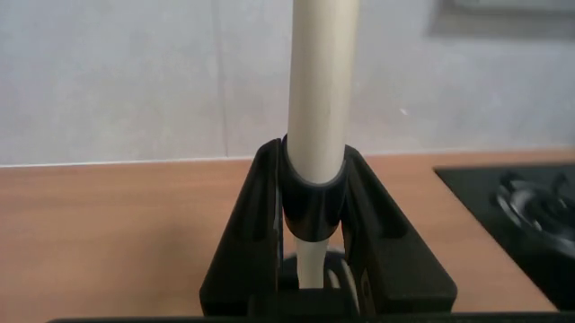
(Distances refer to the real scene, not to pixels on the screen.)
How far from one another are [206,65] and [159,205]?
11.23 inches

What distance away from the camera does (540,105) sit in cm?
77.7

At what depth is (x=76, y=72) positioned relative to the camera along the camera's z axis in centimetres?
54.2

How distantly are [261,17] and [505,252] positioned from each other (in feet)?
2.07

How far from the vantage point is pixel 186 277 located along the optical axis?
429mm

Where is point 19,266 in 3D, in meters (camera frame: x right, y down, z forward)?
(-0.386, 0.148, 0.416)

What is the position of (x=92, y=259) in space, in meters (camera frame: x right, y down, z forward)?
(-0.293, 0.144, 0.436)

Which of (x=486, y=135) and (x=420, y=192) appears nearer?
(x=420, y=192)

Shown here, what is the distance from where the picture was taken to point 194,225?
0.51m

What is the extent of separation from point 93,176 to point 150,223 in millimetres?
194

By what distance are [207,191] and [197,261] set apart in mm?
167

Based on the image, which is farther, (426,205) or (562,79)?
(562,79)

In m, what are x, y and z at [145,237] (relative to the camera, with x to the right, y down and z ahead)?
(-0.232, 0.120, 0.480)

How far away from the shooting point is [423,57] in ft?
2.08

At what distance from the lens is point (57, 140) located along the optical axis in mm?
618

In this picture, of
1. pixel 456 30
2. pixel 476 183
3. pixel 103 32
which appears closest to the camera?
pixel 103 32

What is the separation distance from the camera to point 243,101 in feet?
2.07

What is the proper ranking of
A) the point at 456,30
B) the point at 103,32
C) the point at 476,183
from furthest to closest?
the point at 476,183, the point at 456,30, the point at 103,32

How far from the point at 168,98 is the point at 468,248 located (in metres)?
0.66

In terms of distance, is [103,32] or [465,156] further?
[465,156]

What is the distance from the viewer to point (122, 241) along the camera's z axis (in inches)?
18.42

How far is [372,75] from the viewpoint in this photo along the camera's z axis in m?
0.64

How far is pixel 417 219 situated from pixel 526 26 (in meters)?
0.49
